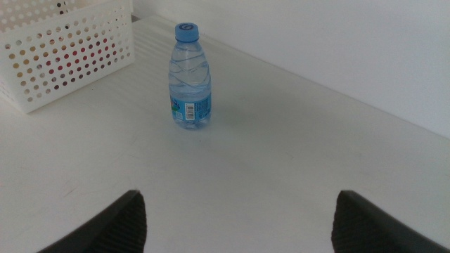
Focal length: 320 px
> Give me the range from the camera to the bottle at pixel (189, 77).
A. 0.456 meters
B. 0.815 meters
A.
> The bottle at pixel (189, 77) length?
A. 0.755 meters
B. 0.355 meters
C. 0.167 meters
C.
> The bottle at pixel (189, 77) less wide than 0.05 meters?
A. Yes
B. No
B.
